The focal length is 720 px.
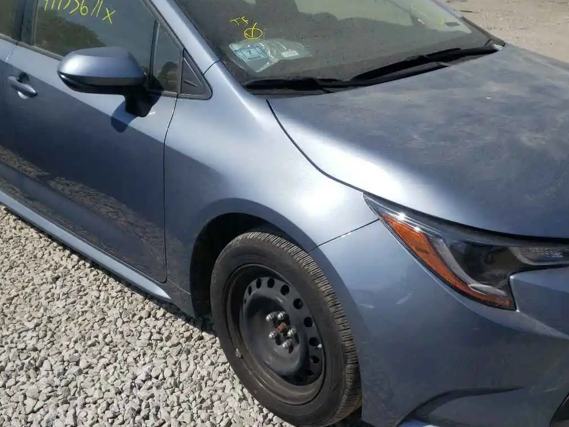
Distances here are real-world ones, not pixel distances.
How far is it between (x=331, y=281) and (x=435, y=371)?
415mm

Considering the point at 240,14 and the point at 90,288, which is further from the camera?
the point at 90,288

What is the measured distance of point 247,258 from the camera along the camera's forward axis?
2.57 metres

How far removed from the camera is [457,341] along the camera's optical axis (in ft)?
6.94

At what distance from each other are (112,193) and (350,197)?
1244 mm

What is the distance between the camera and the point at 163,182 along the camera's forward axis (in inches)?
111

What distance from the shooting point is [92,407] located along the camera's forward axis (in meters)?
2.90

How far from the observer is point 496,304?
6.88 ft

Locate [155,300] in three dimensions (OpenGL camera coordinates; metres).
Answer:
(-0.63, -0.42, -3.60)

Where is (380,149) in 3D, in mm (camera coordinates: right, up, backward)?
(314, 210, -2344)

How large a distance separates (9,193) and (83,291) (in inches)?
27.7

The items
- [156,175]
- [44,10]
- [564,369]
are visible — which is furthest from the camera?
[44,10]

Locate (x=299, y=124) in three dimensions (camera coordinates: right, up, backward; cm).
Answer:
(5, 31, -249)

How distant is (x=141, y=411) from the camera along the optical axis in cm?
287

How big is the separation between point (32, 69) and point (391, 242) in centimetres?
208

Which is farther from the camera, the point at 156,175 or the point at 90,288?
the point at 90,288

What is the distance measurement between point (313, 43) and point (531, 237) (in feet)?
4.33

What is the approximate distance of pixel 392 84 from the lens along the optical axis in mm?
2826

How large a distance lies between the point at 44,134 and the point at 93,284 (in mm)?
838

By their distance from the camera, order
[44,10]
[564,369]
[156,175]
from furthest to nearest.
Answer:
1. [44,10]
2. [156,175]
3. [564,369]

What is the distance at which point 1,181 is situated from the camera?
3.91m

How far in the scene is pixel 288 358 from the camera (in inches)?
104

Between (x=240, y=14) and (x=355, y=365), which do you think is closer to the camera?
(x=355, y=365)
